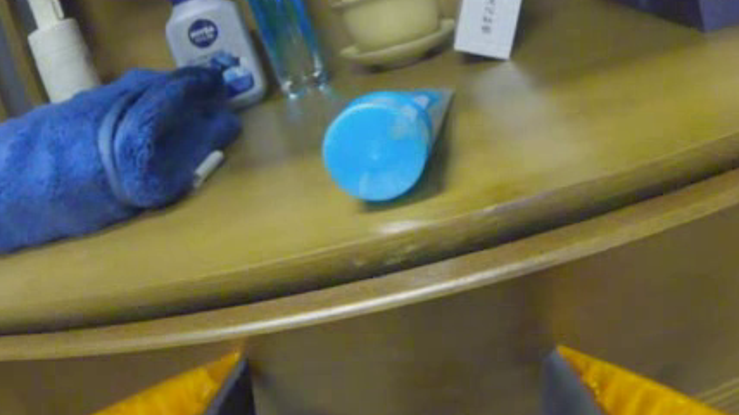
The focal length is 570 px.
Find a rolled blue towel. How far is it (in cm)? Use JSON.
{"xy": [66, 165], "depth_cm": 20.6}
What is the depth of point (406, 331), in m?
0.133
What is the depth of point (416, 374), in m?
0.137
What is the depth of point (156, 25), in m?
0.466
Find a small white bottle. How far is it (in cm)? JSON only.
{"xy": [209, 33], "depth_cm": 39.9}
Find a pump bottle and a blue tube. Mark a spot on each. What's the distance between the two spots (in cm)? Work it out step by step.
Pump bottle: pixel (56, 37), depth ≈ 37.2 cm
Blue tube: pixel (384, 139), depth ≈ 16.1 cm
Offset across the image ≈ 27.8 cm
Depth offset = 37.2 − 16.1 = 21.1 cm
Total distance = √(offset across the image² + depth offset²) = √(27.8² + 21.1²) = 34.9 cm
